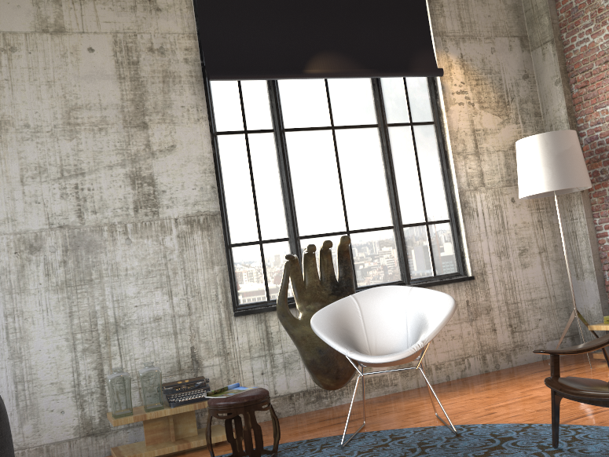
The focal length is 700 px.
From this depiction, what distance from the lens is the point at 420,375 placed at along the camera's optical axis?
6.69 meters

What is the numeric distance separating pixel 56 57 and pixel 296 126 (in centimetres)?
220

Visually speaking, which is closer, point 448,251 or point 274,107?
point 274,107

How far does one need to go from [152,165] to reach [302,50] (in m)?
1.84

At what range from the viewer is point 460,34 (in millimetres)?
7372

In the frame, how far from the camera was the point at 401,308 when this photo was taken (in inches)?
207

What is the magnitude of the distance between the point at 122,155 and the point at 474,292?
12.0ft

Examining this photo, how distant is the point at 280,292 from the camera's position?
224 inches

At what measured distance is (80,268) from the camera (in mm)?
5713

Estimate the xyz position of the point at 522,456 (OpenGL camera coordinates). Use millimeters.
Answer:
(1227, -1282, -3896)

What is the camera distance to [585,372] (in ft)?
20.3

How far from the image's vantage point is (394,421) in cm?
533

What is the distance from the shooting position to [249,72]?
632 centimetres

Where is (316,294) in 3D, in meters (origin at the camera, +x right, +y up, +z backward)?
(0.10, -0.56, -5.93)

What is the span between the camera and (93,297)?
572 cm

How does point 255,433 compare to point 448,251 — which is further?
point 448,251

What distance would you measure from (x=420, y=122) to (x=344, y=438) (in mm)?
3510

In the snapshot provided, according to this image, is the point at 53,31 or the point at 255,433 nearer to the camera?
the point at 255,433

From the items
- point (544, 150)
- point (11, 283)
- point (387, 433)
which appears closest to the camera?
point (387, 433)

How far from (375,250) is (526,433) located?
2735 millimetres

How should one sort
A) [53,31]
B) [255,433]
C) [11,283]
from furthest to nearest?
[53,31]
[11,283]
[255,433]

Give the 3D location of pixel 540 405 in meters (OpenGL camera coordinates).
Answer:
(1.75, -1.31, -5.13)

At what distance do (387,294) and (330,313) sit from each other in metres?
0.49
